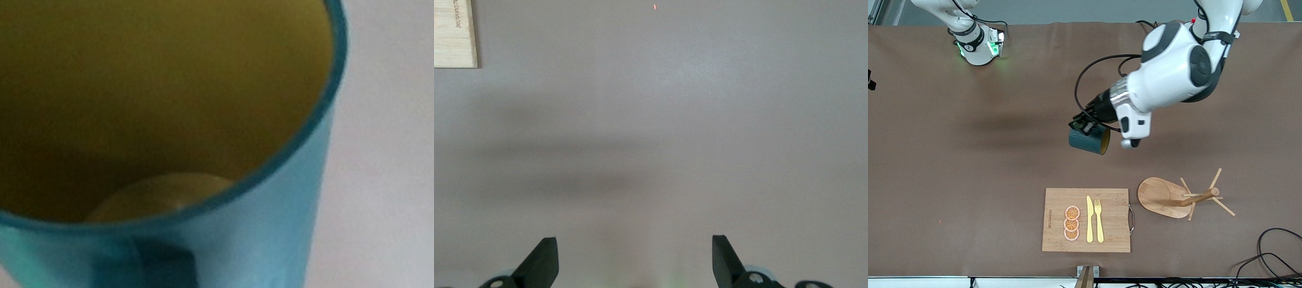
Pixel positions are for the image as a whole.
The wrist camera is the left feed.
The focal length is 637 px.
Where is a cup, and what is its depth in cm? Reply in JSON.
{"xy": [131, 131], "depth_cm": 17.2}
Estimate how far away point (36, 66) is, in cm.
14.4
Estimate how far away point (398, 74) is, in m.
0.617
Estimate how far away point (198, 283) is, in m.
0.099
